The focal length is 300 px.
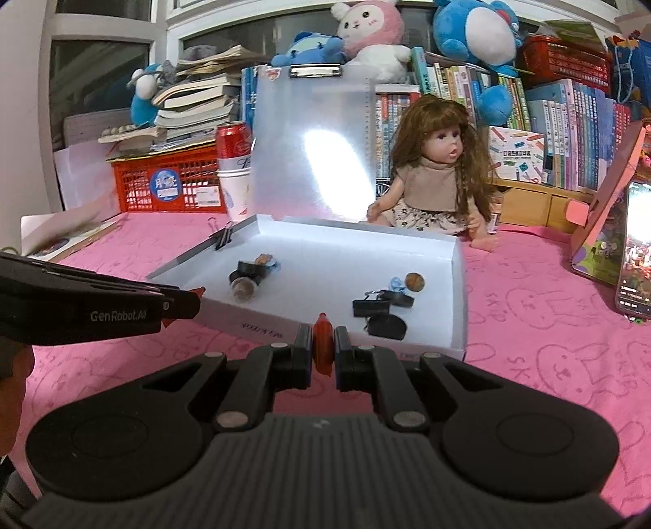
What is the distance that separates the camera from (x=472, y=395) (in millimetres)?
60

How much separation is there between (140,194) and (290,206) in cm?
43.4

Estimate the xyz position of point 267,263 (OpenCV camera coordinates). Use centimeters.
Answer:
(-6.3, 0.6, 35.3)

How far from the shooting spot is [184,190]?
62.3cm

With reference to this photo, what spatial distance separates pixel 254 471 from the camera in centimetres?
4.1

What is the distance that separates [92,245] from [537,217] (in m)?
0.860

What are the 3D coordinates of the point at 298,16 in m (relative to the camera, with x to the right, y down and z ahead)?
(-0.063, -0.657, 0.626)

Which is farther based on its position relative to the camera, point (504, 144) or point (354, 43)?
point (354, 43)

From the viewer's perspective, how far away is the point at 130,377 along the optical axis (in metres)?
0.199

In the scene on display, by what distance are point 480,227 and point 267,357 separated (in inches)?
16.57

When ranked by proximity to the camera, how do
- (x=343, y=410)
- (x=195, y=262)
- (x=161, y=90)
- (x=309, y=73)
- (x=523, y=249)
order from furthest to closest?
(x=161, y=90) → (x=309, y=73) → (x=523, y=249) → (x=195, y=262) → (x=343, y=410)

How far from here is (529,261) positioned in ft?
1.222

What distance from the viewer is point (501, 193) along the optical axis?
485mm

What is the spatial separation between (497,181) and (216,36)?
2.824 ft

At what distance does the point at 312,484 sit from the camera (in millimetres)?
39

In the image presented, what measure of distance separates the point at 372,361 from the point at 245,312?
163mm

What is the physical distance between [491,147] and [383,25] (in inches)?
13.31

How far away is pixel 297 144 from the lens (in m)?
0.518

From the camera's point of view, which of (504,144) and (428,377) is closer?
(428,377)

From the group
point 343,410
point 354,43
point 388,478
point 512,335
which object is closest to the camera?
point 388,478

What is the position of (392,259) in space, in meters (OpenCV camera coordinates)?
(0.089, 0.000, 0.376)

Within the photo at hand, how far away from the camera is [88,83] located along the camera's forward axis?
51.6cm
